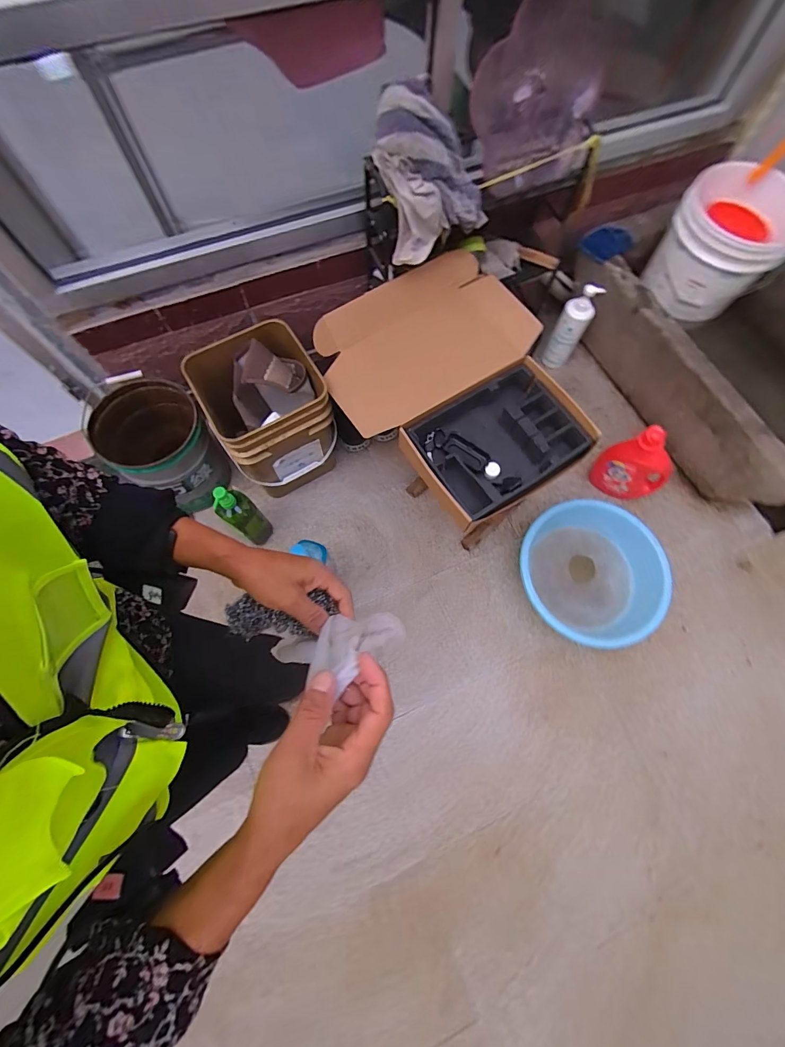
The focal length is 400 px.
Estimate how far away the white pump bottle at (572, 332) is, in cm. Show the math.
Edge pixels: (592, 284), (550, 369)
True size: about 29.0 cm
Apparent size = sqrt((592 - 550)^2 + (369 - 284)^2) = 95 px
Depth = focal length * true size / apparent size = 400 * 29.0 / 95 = 122.1 cm
